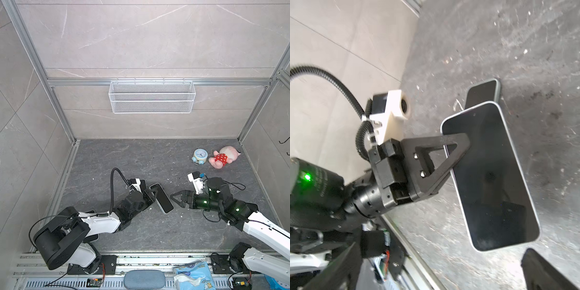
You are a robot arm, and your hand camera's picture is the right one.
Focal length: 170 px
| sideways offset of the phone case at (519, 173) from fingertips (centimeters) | 8.5 right |
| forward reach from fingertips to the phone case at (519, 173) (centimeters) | 9.4 |
